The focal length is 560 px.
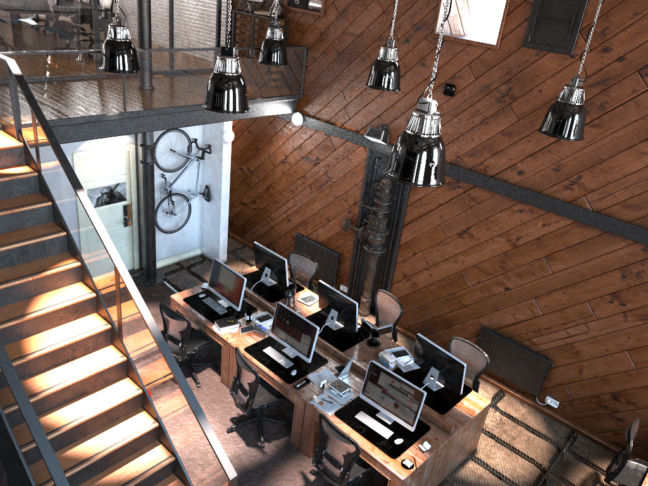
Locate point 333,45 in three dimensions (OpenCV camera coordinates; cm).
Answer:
(14, -299, 847)

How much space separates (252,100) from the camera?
27.5 feet

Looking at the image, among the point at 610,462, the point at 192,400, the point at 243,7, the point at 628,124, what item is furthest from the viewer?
the point at 243,7

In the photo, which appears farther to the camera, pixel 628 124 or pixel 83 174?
pixel 83 174

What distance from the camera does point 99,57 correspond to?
6436 mm

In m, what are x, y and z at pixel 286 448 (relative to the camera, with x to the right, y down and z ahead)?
(-0.44, 2.41, 6.57)

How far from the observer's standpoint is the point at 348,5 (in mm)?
8108

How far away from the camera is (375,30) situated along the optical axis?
7.90 metres

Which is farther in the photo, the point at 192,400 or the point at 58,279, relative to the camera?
the point at 58,279

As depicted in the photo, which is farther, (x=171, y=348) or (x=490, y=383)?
(x=490, y=383)

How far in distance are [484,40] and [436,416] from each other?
4832mm

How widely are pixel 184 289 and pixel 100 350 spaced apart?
4.09 m

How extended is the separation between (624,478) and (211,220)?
7276 mm

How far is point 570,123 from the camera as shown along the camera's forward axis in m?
5.42

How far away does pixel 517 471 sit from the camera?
6.65 m

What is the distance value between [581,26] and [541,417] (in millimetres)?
4933

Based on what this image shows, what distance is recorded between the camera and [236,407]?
707cm

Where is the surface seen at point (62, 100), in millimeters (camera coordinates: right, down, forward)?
(-2941, -1604, 6307)

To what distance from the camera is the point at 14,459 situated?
4.60 meters

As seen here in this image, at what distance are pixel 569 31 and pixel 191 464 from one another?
597 cm

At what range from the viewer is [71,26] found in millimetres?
7890

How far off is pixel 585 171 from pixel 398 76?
246 centimetres

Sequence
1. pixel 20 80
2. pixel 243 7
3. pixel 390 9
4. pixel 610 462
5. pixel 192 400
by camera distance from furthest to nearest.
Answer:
pixel 243 7, pixel 390 9, pixel 610 462, pixel 20 80, pixel 192 400
